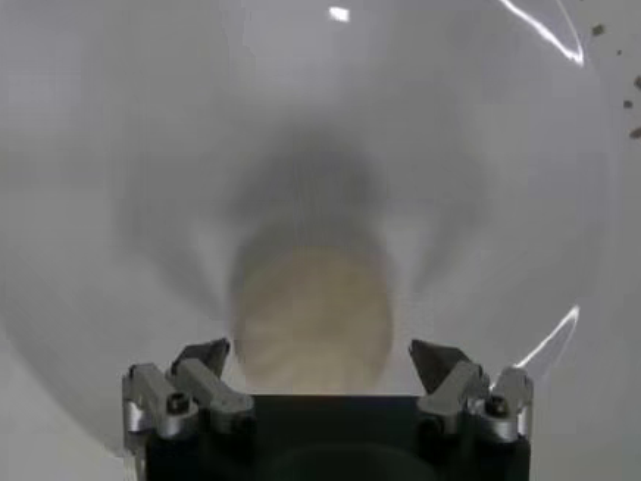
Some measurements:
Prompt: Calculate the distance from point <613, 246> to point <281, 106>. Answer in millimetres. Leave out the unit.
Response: 213

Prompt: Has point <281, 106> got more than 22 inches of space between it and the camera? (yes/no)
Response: No

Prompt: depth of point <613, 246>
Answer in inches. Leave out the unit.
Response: 11.6

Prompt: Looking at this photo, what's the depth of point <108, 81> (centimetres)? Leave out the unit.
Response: 23.3

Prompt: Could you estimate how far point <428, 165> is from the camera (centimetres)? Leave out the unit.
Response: 27.0

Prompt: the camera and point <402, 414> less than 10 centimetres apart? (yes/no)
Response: No

